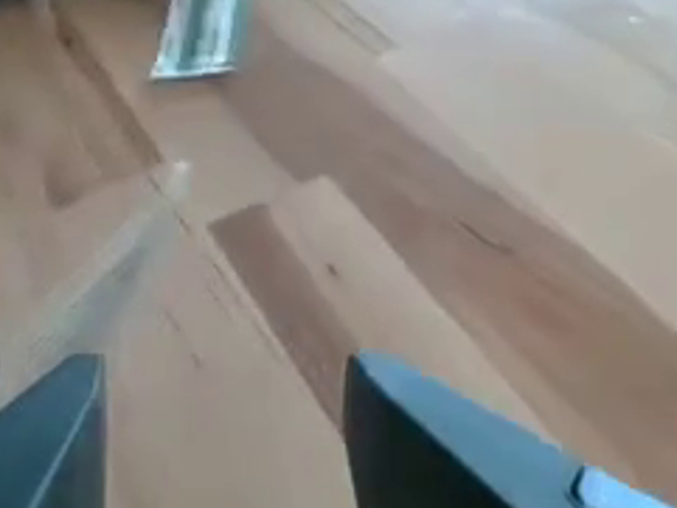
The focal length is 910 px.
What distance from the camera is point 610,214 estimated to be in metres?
0.284

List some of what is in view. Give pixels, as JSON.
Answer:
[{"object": "sachet", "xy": [77, 296]}]

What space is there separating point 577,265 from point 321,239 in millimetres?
73

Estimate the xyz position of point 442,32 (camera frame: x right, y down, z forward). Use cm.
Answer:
(3.8, -8.4, 35.9)

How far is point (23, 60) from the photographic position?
387mm

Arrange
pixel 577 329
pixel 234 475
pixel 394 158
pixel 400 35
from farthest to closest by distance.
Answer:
pixel 400 35 > pixel 394 158 > pixel 577 329 > pixel 234 475

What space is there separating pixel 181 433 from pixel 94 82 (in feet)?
0.596

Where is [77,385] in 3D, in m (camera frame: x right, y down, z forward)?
(-0.027, 0.014, 0.090)

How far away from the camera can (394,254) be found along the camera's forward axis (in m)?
0.281

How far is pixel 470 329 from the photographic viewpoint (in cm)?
25.9

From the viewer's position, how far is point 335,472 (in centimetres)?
23.2

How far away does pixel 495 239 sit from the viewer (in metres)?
0.281

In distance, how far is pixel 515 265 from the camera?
0.897ft

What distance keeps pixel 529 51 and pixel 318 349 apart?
0.487 ft

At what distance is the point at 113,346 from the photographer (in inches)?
10.51

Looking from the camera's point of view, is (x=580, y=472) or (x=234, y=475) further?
(x=234, y=475)

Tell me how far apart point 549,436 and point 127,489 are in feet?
0.344

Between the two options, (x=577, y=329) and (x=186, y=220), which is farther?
(x=186, y=220)
